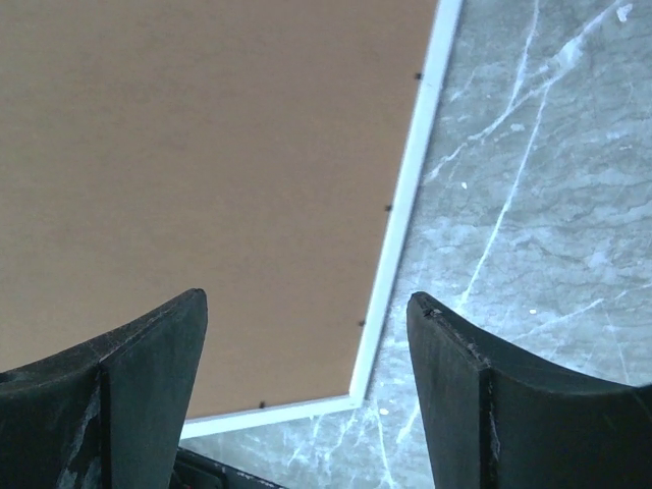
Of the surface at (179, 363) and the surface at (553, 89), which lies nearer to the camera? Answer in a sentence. Between the surface at (179, 363) and the surface at (553, 89), the one more in the foreground is the surface at (179, 363).
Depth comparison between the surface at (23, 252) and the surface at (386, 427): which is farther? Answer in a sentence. Between the surface at (23, 252) and the surface at (386, 427), the object deeper in the scene is the surface at (386, 427).
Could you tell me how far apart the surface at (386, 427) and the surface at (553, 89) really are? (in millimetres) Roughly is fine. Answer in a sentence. The vector from the surface at (386, 427) to the surface at (553, 89) has a length of 323mm.
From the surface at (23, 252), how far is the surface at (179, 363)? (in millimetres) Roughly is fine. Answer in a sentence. The direct distance between the surface at (23, 252) and the surface at (179, 363) works out to 209mm.
